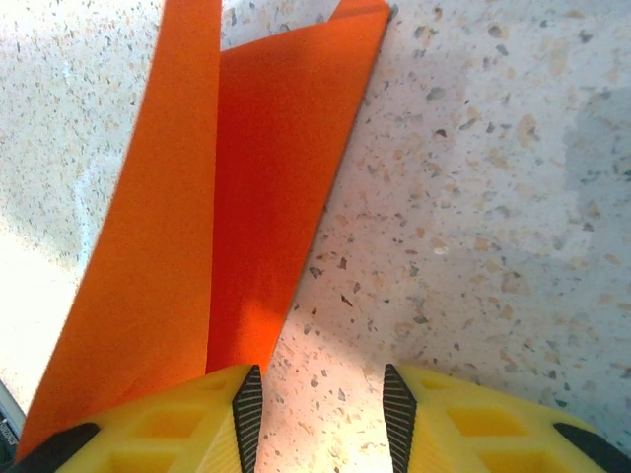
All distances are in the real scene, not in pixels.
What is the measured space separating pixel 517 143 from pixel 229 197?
0.265 ft

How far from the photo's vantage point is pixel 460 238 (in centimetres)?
8.2

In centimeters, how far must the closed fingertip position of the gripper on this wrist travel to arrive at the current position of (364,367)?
1.5

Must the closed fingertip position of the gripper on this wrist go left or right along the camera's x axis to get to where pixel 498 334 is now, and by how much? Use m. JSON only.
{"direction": "right", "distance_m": 0.037}

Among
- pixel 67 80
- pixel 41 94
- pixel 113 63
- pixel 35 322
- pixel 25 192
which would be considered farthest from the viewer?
pixel 35 322

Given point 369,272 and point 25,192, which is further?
point 25,192

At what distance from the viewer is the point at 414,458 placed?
6.7cm

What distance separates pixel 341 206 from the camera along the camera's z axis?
10.0 cm

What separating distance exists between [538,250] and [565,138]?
2.1 centimetres

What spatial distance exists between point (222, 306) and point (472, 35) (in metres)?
0.10

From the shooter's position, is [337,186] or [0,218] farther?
[0,218]

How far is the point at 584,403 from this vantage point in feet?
0.24

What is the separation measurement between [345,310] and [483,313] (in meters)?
0.04

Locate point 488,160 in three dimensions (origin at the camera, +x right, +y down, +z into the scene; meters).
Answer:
(0.034, -0.016, 0.077)

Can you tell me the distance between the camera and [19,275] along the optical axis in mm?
288

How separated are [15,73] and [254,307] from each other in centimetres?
22.6

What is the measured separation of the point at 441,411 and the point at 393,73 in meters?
0.07

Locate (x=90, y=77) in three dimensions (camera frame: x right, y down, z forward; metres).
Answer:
(-0.102, -0.073, 0.172)

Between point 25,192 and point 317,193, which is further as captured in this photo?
point 25,192

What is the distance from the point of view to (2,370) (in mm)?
370

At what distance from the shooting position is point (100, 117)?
0.564ft

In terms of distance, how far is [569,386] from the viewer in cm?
7.4

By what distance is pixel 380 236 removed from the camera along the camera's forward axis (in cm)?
9.4

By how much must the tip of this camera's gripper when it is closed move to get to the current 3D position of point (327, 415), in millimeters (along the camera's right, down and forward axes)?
(2, 17, 21)

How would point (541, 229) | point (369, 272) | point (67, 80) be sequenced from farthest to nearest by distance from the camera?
point (67, 80) > point (369, 272) > point (541, 229)

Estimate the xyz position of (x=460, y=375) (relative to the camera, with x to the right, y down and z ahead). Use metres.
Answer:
(0.033, 0.031, 0.087)

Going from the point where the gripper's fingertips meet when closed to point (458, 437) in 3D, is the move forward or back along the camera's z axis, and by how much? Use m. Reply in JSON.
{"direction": "back", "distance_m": 0.034}
